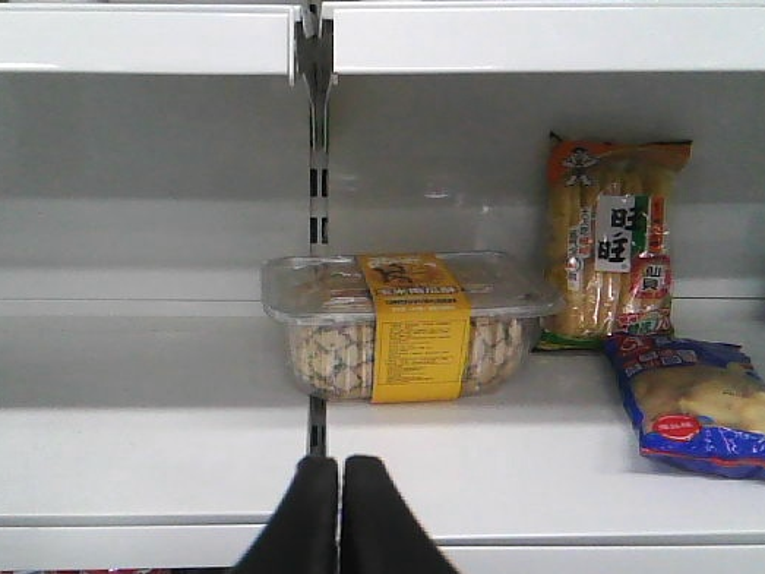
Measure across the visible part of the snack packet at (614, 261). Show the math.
Physical span ≈ 17.5 cm
Endpoints: (611, 333), (619, 145)
Span in pixels = sqrt((619 - 611)^2 + (333 - 145)^2) = 188 px
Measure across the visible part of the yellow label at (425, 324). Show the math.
Physical span ≈ 7.1 cm
Endpoints: (376, 330), (468, 320)
Span in pixels = sqrt((468 - 376)^2 + (330 - 320)^2) = 93 px
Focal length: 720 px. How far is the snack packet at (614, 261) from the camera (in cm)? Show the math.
Distance from the camera = focal length * physical span / span in pixels = 720 * 17.5 / 188 = 67.0 cm
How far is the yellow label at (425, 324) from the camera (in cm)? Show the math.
Distance from the camera = focal length * physical span / span in pixels = 720 * 7.1 / 93 = 55.0 cm
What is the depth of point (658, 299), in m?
0.679
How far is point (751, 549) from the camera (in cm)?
44.8
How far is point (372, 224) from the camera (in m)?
0.747
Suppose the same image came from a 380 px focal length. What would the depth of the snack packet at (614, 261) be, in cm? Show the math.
Distance from the camera = focal length * physical span / span in pixels = 380 * 17.5 / 188 = 35.4 cm
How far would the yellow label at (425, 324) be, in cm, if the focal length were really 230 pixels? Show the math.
Distance from the camera = focal length * physical span / span in pixels = 230 * 7.1 / 93 = 17.6 cm
